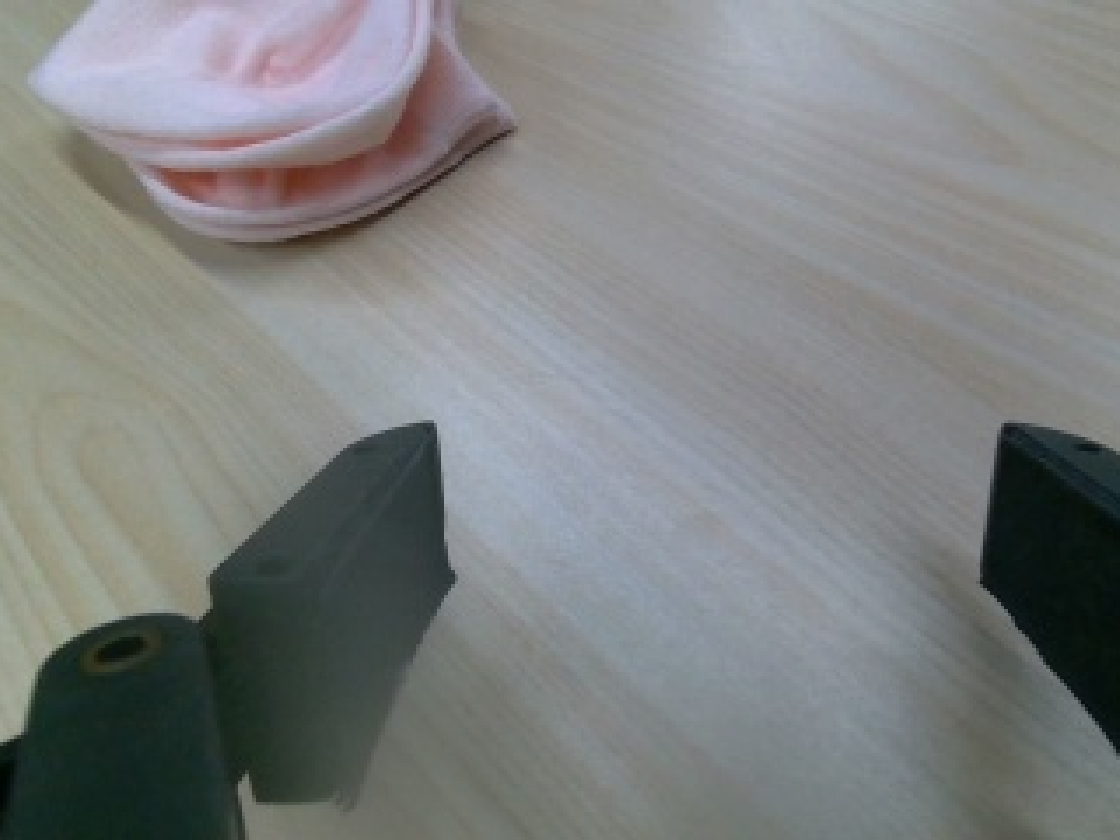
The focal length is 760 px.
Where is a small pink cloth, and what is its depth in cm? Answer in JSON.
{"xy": [281, 110], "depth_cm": 14.1}
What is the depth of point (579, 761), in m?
0.10
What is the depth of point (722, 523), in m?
0.12
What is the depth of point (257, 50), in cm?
17.3
